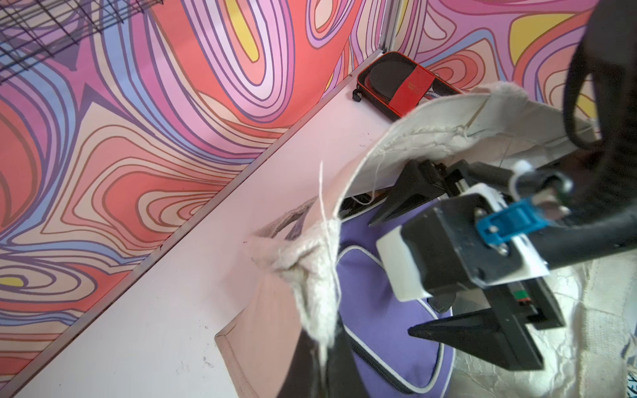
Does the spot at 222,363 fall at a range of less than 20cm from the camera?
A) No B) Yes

A) No

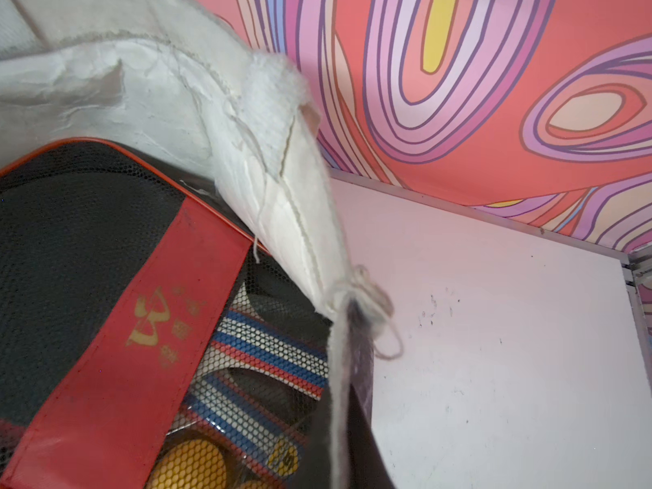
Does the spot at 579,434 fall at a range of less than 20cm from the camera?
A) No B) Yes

A) No

